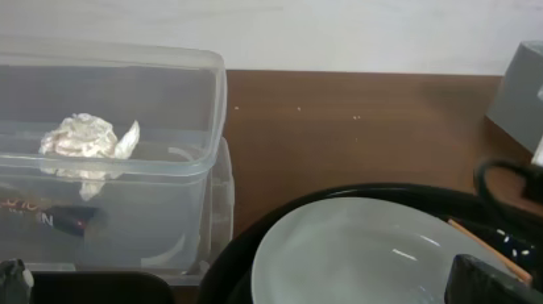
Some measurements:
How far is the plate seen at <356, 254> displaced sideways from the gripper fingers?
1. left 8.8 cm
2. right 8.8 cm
2. right 8.8 cm
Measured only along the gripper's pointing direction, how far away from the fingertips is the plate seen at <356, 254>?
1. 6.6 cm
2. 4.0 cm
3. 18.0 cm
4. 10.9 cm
3. 18.0 cm
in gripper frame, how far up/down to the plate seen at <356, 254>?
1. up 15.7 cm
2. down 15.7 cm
2. down 15.7 cm
